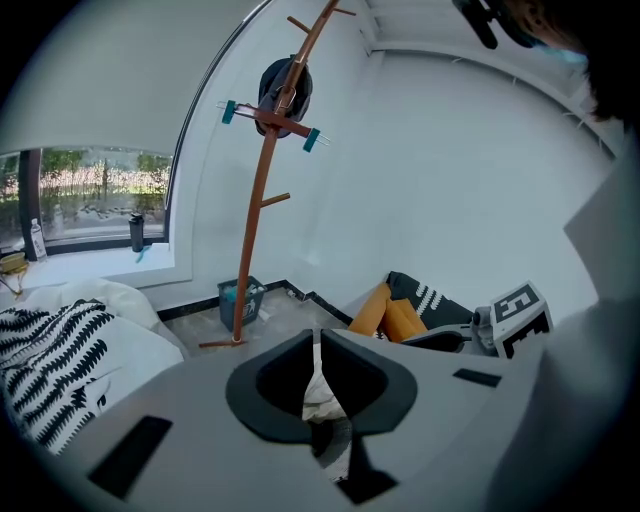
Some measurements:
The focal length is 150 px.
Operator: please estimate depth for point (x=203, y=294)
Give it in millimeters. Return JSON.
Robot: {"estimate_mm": 826}
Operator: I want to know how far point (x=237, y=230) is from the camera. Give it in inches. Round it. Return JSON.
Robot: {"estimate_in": 33}
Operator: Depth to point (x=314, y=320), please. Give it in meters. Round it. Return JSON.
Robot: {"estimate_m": 1.22}
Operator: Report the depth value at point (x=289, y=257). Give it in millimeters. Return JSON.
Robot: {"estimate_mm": 1353}
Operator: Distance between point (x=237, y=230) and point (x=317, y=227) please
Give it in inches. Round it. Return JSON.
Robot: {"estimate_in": 27}
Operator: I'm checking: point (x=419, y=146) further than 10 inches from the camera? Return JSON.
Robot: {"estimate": true}
